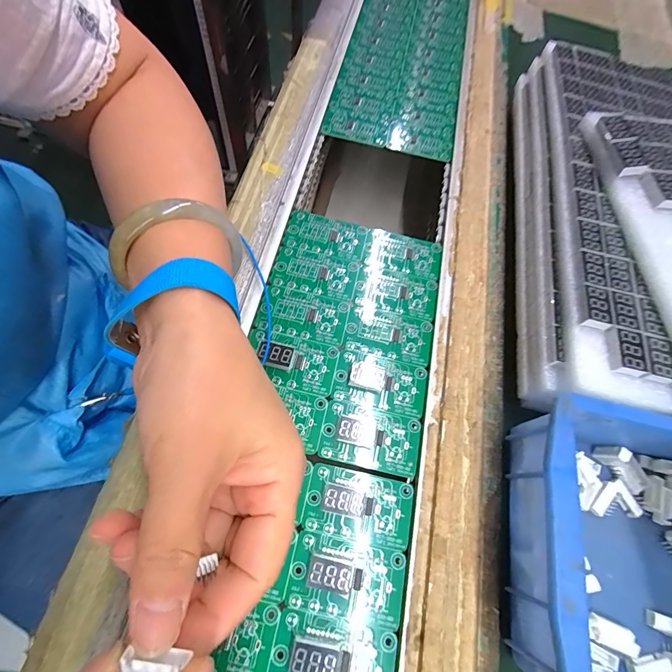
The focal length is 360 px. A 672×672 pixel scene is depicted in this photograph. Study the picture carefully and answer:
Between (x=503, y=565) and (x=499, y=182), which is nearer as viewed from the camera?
(x=503, y=565)

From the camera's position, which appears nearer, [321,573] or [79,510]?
[321,573]

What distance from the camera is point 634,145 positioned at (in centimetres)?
22.5

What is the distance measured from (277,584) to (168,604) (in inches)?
3.83

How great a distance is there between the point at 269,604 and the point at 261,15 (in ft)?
4.723

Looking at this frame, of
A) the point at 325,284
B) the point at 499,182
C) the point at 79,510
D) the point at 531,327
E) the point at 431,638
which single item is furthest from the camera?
the point at 79,510

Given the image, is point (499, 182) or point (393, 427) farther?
point (499, 182)

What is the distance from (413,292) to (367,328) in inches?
1.88

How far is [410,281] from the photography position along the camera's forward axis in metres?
0.279

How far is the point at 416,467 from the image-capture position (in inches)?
8.78

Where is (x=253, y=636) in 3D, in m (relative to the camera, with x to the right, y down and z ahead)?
(-0.042, 0.153, 0.183)

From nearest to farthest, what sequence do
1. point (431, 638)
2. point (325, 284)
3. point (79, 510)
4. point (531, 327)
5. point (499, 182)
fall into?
point (431, 638) < point (531, 327) < point (325, 284) < point (499, 182) < point (79, 510)

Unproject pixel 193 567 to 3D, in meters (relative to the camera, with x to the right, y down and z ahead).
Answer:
(-0.048, 0.077, 0.120)

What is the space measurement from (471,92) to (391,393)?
343 millimetres

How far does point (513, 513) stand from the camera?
7.83 inches

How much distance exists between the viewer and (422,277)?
28.3 cm

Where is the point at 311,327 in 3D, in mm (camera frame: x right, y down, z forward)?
(-17, -6, 256)

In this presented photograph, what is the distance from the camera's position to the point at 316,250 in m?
0.285

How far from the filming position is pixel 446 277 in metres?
0.281

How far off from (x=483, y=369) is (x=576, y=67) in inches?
10.24

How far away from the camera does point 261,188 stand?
29.1 centimetres

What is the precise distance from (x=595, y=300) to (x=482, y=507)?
0.433ft

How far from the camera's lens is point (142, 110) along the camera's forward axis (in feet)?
0.722
